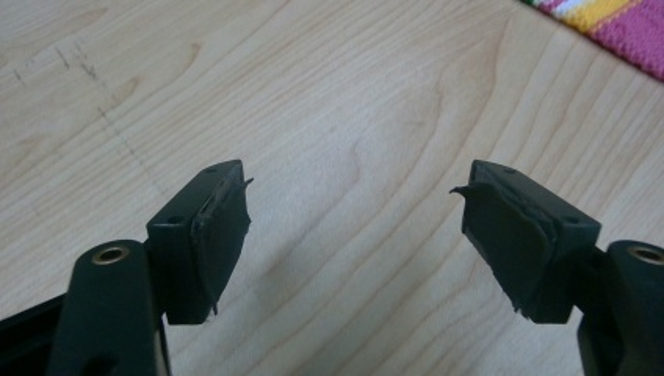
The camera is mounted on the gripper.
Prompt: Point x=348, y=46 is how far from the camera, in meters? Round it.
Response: Depth: 0.17 meters.

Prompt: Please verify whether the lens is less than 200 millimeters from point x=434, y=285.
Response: yep

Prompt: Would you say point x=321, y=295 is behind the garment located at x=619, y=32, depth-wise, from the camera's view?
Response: nope

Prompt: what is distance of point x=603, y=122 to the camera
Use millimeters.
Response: Point x=603, y=122 sits about 145 millimeters away.

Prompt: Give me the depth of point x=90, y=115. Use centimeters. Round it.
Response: Estimated at 15 centimeters.

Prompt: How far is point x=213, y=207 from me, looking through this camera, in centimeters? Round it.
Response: Approximately 8 centimeters.

